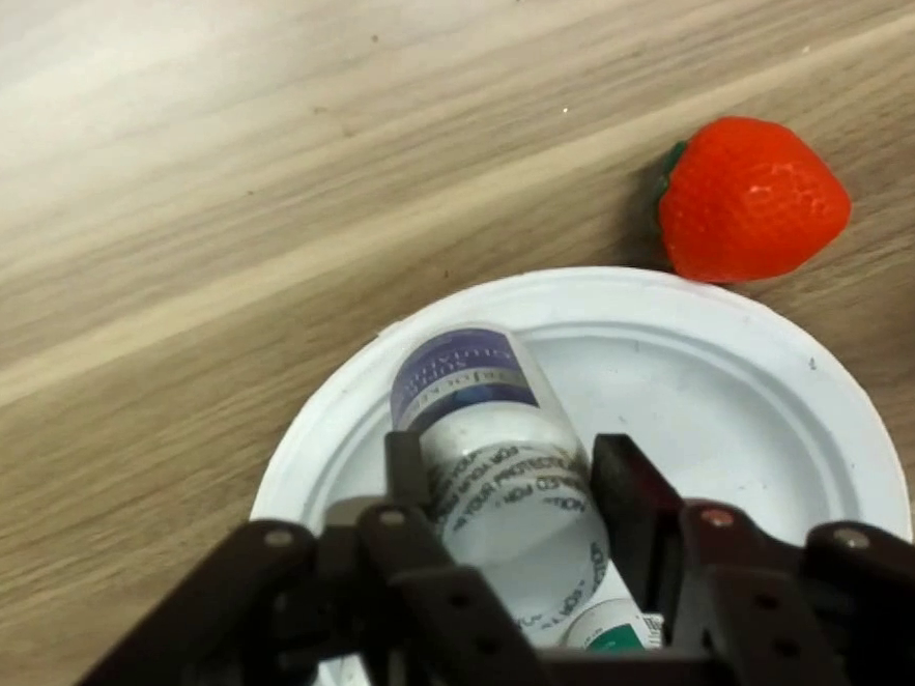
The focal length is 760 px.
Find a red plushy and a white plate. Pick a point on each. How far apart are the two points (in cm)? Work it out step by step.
Red plushy: pixel (752, 202), depth: about 19.5 cm
White plate: pixel (702, 445), depth: about 25.6 cm
Gap across the image: about 6.9 cm
Depth gap = 25.6 - 19.5 = 6.1 cm
Total distance = sqrt(gap across the image^2 + depth gap^2) = sqrt(6.9^2 + 6.1^2) = 9.2 cm
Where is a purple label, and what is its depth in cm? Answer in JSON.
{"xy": [467, 383], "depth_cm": 18.3}
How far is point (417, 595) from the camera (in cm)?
9.8
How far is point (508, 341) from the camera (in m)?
0.211
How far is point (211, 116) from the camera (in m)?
0.227
